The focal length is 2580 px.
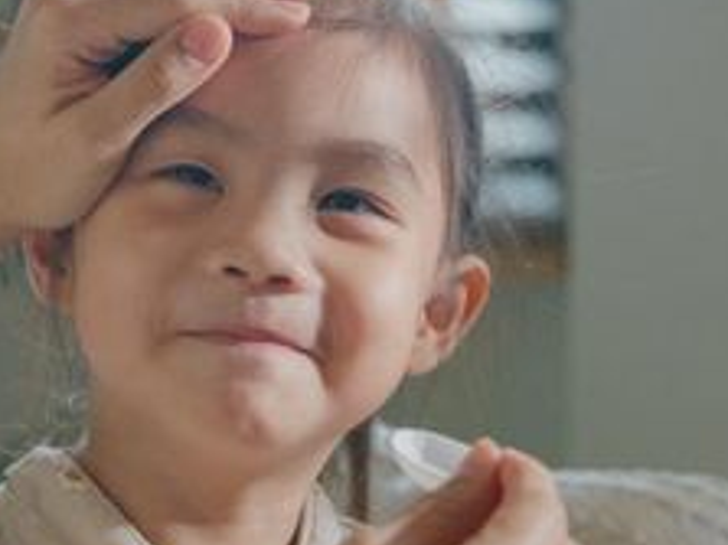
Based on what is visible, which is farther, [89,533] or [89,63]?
[89,533]

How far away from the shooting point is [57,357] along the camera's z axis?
0.85m

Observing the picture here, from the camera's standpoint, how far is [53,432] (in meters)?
0.85

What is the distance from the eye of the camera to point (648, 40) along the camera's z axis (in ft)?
5.51

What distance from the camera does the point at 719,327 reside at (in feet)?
5.41

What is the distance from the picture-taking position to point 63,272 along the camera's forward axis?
0.72 m

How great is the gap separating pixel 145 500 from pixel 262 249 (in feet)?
0.36

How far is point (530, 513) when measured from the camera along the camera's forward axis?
0.46 metres

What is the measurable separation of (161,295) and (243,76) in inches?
2.4

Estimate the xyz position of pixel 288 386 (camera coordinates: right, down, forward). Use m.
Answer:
(-0.02, 0.03, 0.67)

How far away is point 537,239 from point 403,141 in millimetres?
937

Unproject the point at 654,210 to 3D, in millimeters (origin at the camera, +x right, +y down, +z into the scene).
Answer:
(187, -40, 1676)

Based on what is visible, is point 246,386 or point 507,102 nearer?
point 246,386

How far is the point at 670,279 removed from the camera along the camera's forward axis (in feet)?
5.48

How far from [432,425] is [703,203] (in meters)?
0.85

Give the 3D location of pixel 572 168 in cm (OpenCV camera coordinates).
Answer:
(14, -7, 174)

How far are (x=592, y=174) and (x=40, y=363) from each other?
891mm

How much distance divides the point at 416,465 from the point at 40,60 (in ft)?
0.42

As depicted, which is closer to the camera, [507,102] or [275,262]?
[275,262]

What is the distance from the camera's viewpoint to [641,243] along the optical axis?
5.52 ft

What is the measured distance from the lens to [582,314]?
170cm
